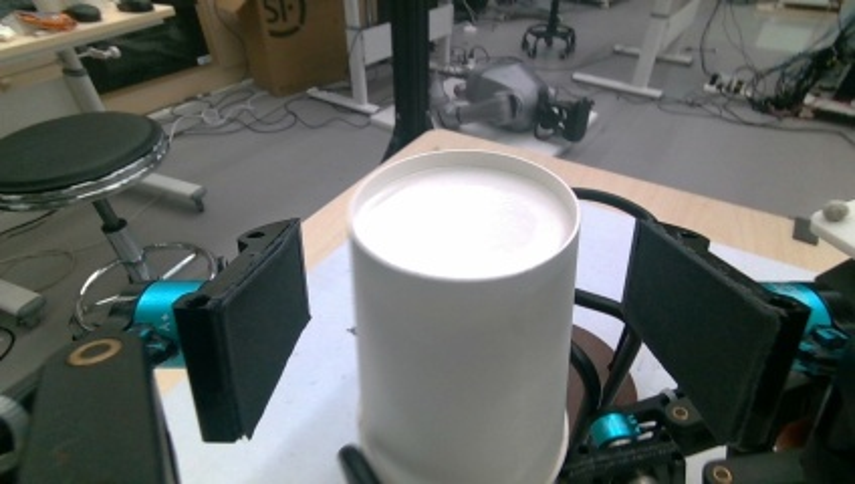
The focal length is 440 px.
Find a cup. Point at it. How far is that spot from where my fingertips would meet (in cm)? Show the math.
Where the fingertips would meet: pixel (464, 271), depth ≈ 11.4 cm
Cup: pixel (464, 301), depth ≈ 9.6 cm
Forward = object depth − fingertip depth = 9.6 − 11.4 = -1.8 cm
Right of the fingertips ≈ -0.1 cm
Down from the fingertips ≈ 0.6 cm
Total distance = √(forward² + right² + down²) = √((-1.8)² + (-0.1)² + 0.6²) = 1.9 cm
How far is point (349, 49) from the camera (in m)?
2.054
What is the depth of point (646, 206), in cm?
49.3
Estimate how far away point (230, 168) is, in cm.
179.3
